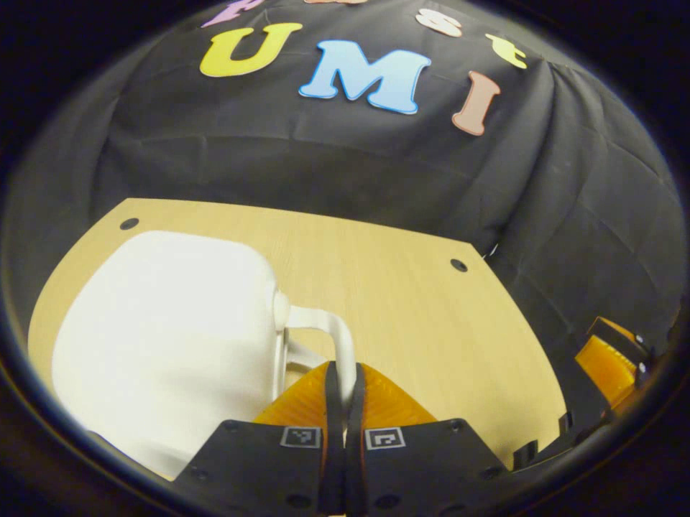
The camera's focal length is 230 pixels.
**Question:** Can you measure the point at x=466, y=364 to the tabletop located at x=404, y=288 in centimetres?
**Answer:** approx 22.7 cm

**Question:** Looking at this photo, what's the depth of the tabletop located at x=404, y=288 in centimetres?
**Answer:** About 48.5 cm from the camera.

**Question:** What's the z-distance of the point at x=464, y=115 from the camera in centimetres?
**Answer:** That's 60.6 cm.

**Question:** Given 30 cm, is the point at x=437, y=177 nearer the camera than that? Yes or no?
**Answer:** no

